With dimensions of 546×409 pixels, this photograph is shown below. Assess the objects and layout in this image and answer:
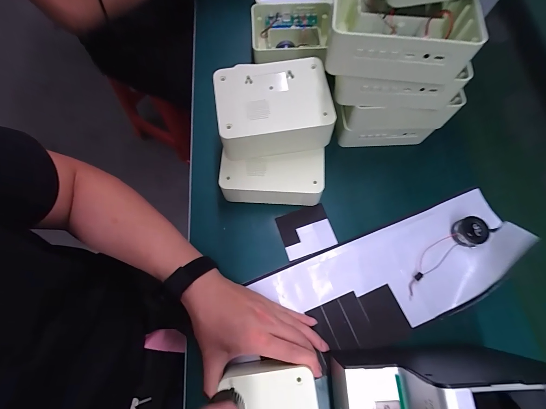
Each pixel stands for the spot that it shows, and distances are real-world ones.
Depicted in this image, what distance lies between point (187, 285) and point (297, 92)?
261 mm

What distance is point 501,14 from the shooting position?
1.665ft

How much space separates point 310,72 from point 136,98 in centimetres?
93.1

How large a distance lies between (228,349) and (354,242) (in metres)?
0.213

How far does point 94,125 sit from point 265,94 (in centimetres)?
116.9

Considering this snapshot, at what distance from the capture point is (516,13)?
1.648 ft

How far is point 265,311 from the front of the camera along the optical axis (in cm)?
31.5

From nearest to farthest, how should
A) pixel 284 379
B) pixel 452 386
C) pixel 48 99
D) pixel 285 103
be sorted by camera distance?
pixel 452 386, pixel 284 379, pixel 285 103, pixel 48 99

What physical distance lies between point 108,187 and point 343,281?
326 mm

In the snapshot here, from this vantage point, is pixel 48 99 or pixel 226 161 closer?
pixel 226 161

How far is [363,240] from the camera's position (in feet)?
1.248

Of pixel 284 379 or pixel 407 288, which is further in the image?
pixel 407 288

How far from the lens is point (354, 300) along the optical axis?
0.356m

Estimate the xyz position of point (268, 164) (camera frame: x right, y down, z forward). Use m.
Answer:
(-0.006, -0.054, 0.364)

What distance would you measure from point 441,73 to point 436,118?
8.8 centimetres

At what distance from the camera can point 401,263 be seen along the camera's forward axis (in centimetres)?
36.9

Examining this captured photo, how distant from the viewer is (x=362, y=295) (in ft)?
1.176

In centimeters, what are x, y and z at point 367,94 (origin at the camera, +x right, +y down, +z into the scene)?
(11.3, -13.2, 32.1)

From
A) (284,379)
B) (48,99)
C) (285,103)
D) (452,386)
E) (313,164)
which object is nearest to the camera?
(452,386)

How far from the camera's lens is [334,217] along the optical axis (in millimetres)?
563

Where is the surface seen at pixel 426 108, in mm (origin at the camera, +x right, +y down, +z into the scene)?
(193, -121, 336)

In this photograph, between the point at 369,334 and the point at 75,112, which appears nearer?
the point at 369,334

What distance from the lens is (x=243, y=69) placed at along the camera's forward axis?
34.8 centimetres
